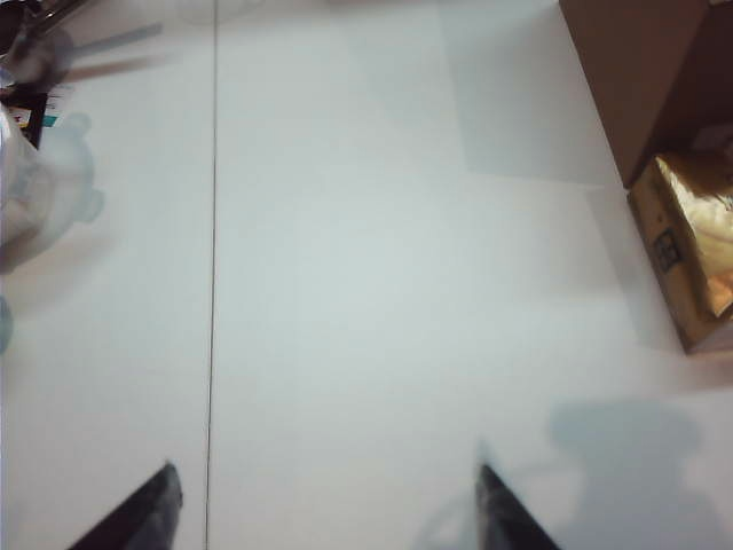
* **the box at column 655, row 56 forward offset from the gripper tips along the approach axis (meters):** 0.315
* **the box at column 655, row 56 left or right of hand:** right
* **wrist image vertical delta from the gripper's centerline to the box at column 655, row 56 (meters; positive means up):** 0.039
